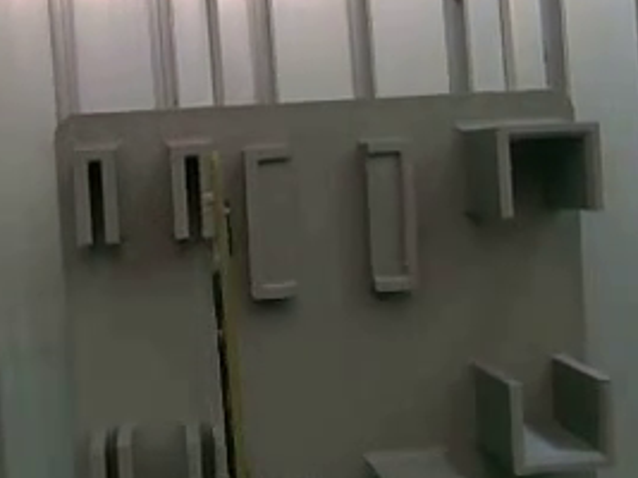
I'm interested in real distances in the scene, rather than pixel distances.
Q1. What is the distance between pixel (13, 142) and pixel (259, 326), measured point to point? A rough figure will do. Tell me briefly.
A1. approx 12 cm

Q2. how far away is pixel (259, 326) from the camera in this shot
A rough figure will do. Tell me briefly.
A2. Depth: 38 cm.

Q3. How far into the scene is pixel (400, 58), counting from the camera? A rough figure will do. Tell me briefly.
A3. About 39 cm.

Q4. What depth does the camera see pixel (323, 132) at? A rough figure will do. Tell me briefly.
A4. Looks like 38 cm.

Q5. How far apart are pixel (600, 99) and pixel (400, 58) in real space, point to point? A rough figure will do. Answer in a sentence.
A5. I'd say 8 cm.

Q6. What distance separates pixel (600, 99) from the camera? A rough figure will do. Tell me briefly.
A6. 40 cm from the camera.

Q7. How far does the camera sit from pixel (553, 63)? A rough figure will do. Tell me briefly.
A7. Somewhere near 40 cm.

